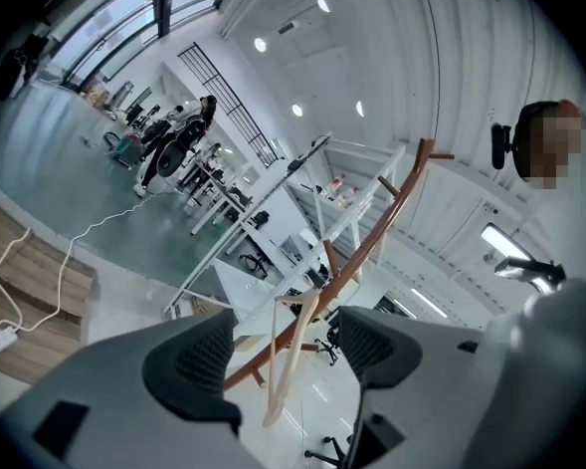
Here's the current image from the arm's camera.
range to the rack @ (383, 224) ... 33.9 centimetres
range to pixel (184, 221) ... 200.8 centimetres
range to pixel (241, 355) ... 96.9 centimetres
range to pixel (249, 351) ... 105.0 centimetres
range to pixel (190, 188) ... 354.4 centimetres
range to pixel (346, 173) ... 115.5 centimetres
